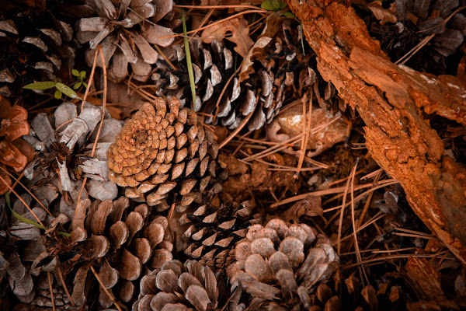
Prompt: How much jaw opening does the pine cone at pixel [247, 85] require (centimeters)? Number only.
Response: 6

Prompt: How wide does the hand have to open to take the golden pine cone at pixel [163, 155] (centimeters)? Number only.
Response: 6

Prompt: What's the end-to-end length of the pine cone at pixel [247, 85] (centimeters)? Number only.
Response: 9

Prompt: Can you tell how far the green sprout at pixel [29, 220] is from the camera (centimeters)? Number only.
Response: 22

Prompt: Width of the curled dry leaf at pixel [318, 131] greater than 2 cm?
Response: yes

